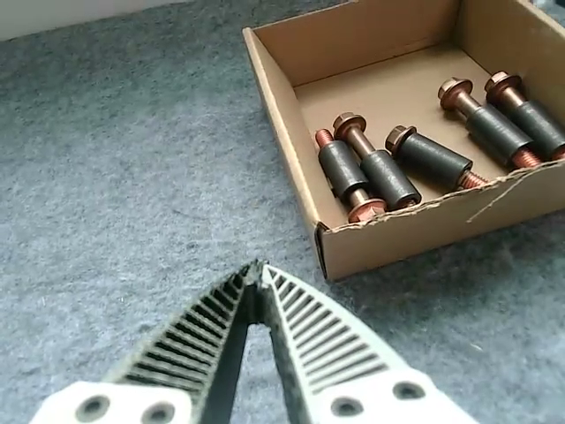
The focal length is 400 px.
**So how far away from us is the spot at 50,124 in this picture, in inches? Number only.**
12.1

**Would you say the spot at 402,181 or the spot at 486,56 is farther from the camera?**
spot at 486,56

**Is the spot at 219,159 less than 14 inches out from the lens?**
Yes

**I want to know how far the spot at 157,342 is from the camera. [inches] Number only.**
3.6

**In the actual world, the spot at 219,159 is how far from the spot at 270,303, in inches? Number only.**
6.3

